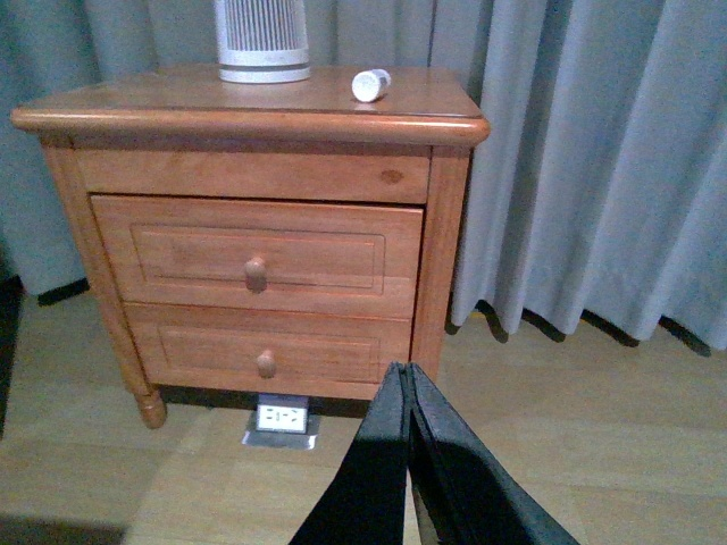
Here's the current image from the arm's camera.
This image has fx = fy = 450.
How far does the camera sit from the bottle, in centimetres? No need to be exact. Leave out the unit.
47
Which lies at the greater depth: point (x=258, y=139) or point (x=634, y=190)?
point (x=634, y=190)
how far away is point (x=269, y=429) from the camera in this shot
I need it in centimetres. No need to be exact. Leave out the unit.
73
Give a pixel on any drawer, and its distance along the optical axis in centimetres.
(x=255, y=254), 53 cm
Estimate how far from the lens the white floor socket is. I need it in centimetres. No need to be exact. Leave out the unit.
72
